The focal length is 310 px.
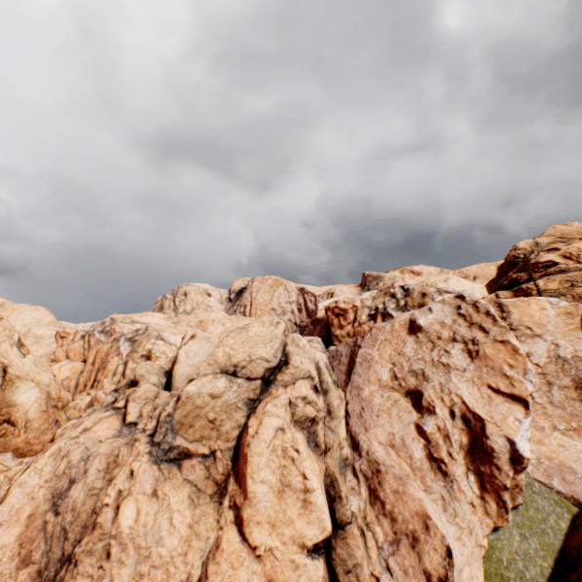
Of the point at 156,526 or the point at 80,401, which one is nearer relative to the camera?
the point at 156,526

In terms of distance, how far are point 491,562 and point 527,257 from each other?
12815 mm

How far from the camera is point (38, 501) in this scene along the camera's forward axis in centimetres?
783

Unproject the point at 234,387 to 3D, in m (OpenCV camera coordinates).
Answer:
(-1.62, 2.80, 8.98)

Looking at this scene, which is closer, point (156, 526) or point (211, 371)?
point (156, 526)

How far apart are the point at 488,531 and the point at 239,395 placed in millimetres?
6786

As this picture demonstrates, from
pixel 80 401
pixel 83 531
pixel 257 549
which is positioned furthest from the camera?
pixel 80 401

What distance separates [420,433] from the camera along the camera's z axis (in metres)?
8.39

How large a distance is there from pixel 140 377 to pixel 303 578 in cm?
981

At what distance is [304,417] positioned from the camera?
26.1ft

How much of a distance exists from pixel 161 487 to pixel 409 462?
6361 mm

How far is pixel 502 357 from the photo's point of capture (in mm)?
8404

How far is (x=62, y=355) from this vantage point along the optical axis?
64.5 meters

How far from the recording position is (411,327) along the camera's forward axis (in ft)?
33.9

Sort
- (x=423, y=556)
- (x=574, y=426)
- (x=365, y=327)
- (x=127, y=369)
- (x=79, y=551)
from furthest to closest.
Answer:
(x=365, y=327) > (x=127, y=369) > (x=574, y=426) > (x=79, y=551) > (x=423, y=556)

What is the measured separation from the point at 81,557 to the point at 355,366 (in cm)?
843

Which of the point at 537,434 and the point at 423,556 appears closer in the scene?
the point at 423,556

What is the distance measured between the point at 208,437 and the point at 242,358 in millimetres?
2343

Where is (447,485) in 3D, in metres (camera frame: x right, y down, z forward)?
(3.86, 4.80, 7.62)

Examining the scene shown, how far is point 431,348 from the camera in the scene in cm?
975

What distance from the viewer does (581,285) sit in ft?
40.9

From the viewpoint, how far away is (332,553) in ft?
24.6

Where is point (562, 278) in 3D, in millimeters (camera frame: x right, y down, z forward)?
(11454, -475, 12873)
